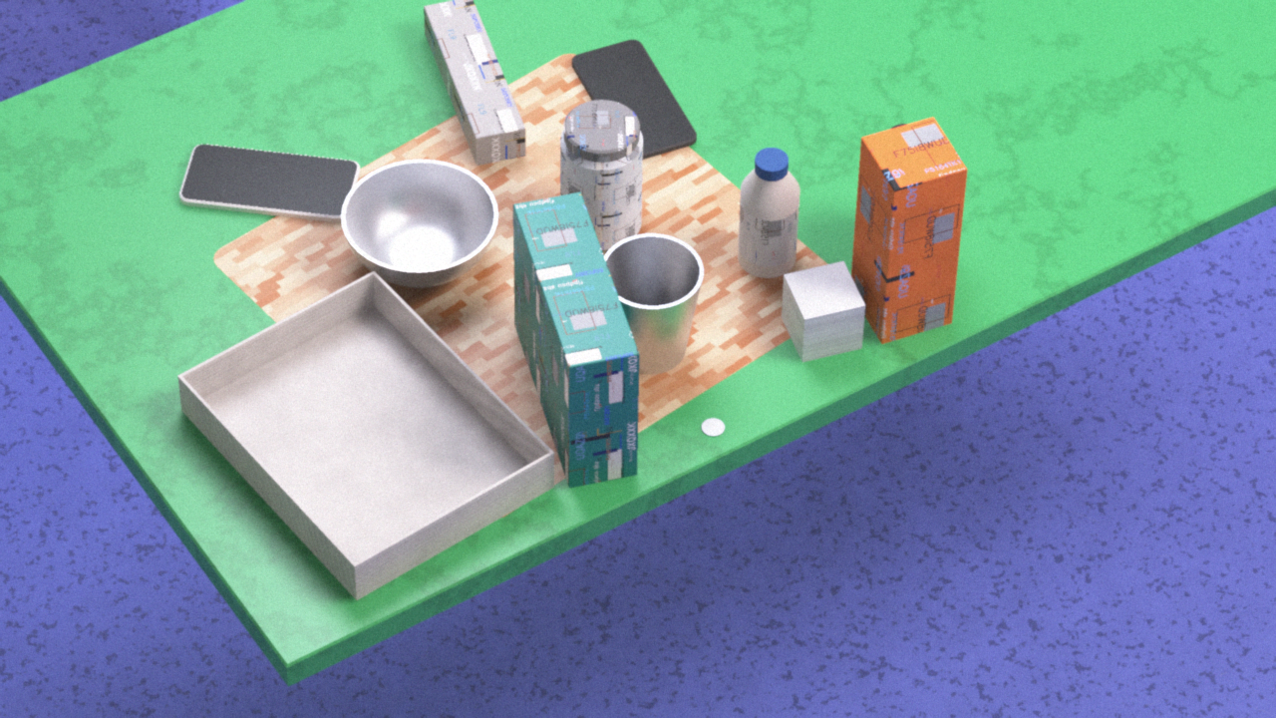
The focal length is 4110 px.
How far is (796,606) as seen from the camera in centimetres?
437.3

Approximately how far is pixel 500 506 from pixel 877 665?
0.912 m

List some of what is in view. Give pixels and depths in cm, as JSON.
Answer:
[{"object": "phone", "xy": [638, 92], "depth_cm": 386.2}]

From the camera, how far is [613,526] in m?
3.549

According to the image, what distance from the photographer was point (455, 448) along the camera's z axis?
357.0 centimetres

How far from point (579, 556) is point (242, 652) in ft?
1.239

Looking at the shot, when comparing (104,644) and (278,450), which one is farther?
(104,644)

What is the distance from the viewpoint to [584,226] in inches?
139.27

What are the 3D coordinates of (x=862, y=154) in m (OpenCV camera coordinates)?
(0.195, -0.178, 3.567)

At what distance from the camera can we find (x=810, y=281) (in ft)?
11.926

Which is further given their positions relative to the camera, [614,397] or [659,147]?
[659,147]

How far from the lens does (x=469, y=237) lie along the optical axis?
372.7 cm

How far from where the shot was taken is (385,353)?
11.953ft

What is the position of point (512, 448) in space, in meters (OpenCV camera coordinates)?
(-0.109, 0.078, 3.571)

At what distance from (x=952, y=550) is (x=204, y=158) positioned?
1.048 meters

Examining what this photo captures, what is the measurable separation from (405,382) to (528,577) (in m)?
0.808

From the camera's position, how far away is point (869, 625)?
4.357 m

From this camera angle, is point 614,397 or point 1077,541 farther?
point 1077,541
